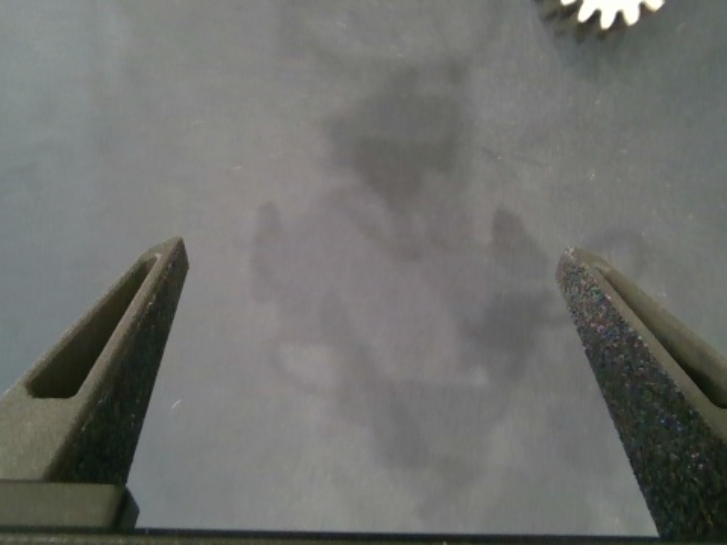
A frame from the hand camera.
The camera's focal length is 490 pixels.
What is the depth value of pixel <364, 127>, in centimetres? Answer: Approximately 20.7 cm.
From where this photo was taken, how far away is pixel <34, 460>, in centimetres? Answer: Approximately 6.4 cm.
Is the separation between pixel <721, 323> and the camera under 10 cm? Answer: No.
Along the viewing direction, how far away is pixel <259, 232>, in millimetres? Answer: Approximately 222 mm.
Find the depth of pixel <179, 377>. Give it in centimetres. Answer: Approximately 24.6 cm.
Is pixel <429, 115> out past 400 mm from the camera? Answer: No.
